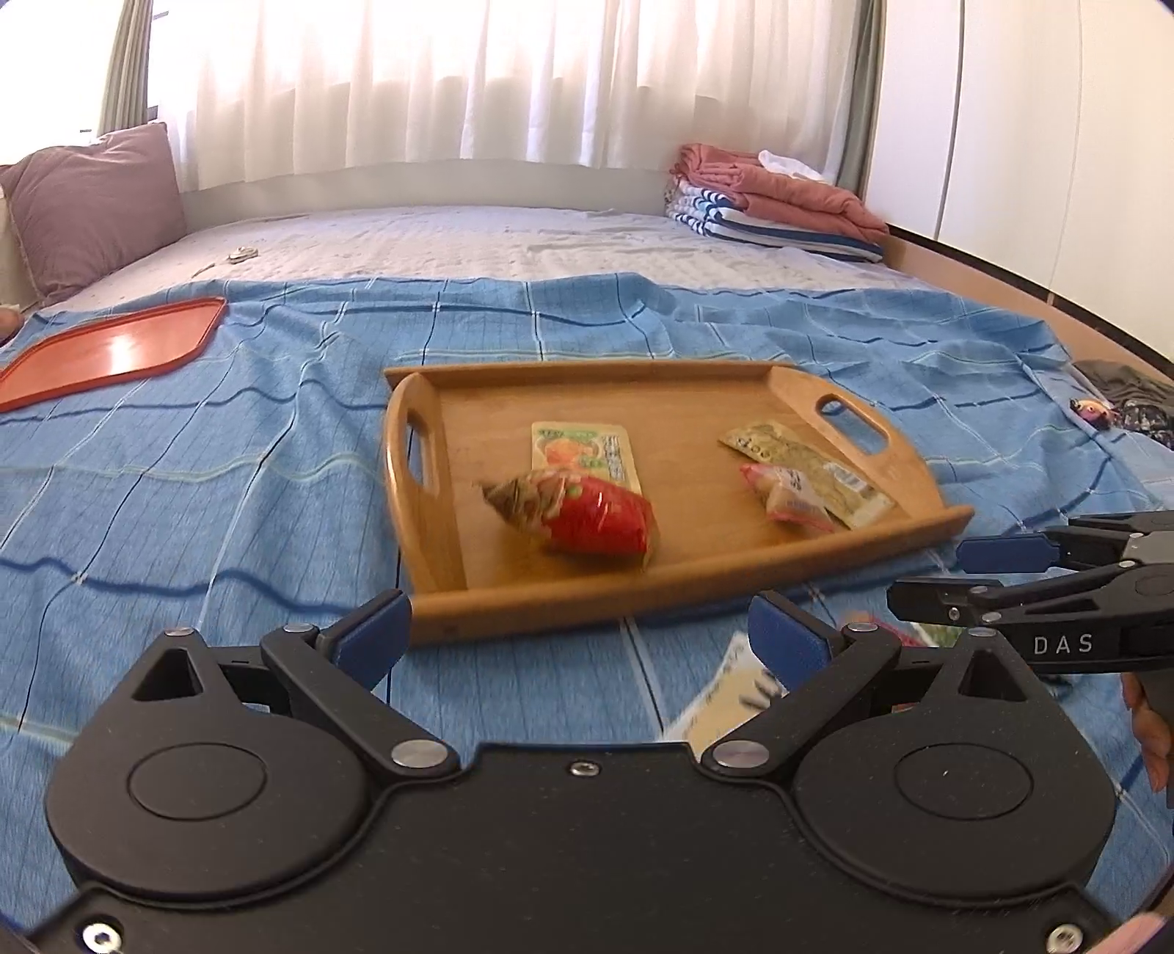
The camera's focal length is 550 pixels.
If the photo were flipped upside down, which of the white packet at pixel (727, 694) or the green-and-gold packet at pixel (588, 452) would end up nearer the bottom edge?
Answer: the green-and-gold packet
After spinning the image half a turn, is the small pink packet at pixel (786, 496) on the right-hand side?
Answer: no
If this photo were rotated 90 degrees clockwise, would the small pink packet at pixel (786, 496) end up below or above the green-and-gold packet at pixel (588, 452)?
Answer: below
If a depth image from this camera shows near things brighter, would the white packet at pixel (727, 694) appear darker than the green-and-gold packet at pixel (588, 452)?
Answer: no
